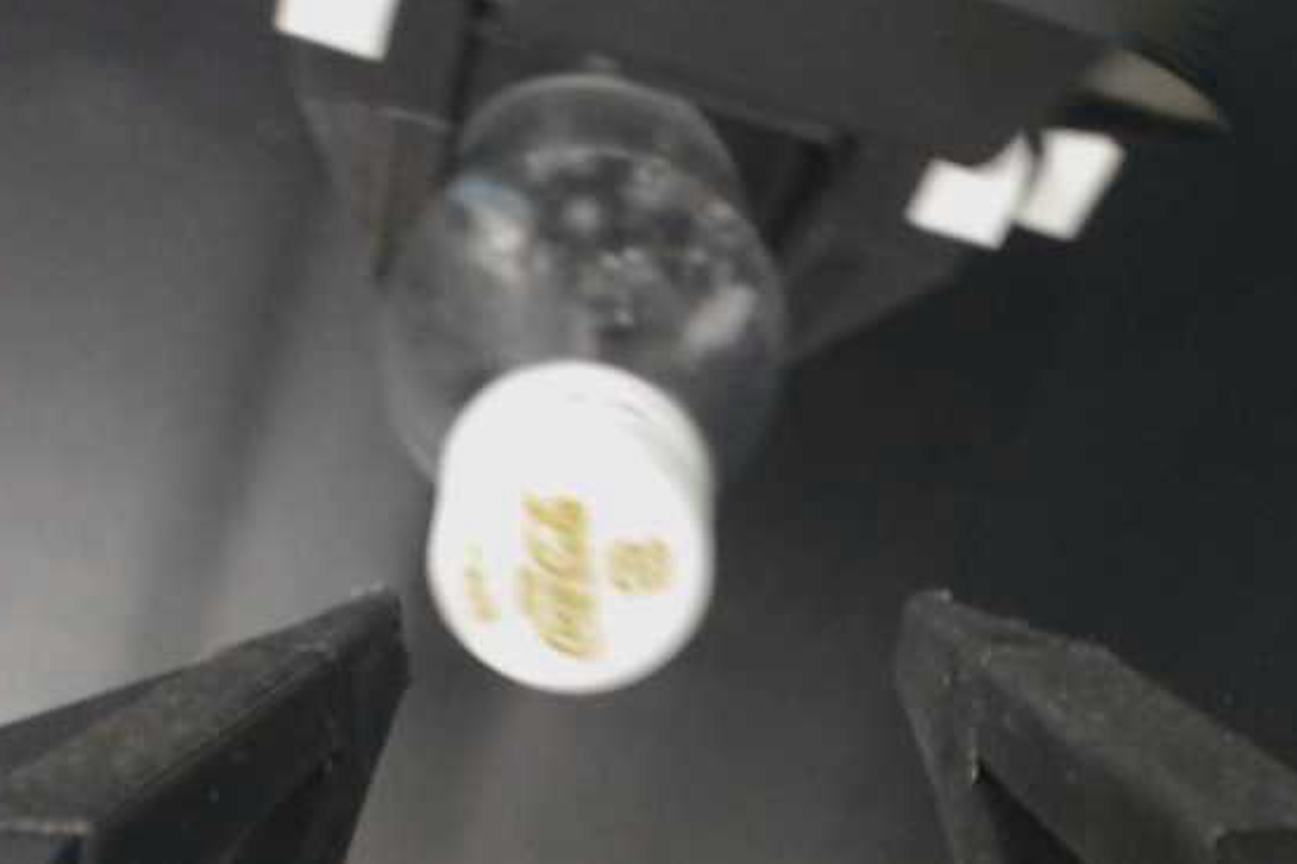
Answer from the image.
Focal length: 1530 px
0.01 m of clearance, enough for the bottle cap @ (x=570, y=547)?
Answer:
No.
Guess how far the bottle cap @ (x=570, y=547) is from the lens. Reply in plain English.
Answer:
The range from the camera to the bottle cap @ (x=570, y=547) is 0.168 m.
